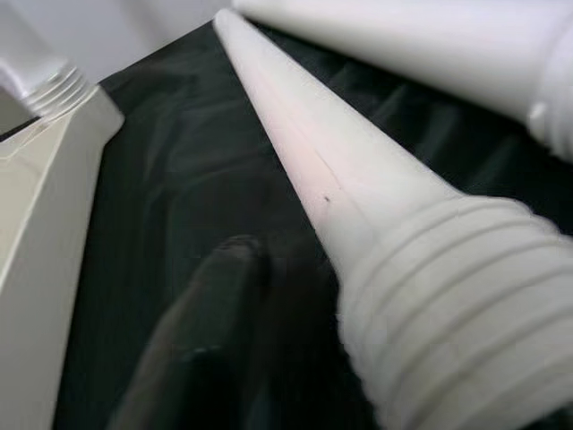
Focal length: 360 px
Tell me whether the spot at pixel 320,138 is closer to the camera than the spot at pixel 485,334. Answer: No.
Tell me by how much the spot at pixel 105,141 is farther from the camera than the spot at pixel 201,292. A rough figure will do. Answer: 0.19 m behind.
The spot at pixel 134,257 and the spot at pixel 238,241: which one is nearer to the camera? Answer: That would be the spot at pixel 238,241.
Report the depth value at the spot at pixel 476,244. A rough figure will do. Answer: Looks like 0.05 m.
